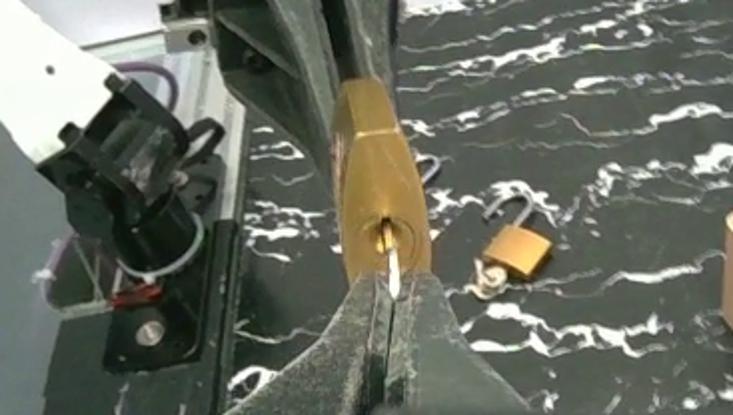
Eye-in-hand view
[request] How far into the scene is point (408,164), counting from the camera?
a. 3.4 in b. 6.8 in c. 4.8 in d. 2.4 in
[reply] b
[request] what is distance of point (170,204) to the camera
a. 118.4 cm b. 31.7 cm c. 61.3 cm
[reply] c
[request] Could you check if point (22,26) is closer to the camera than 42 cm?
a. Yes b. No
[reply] b
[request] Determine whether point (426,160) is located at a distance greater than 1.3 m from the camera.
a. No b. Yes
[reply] a
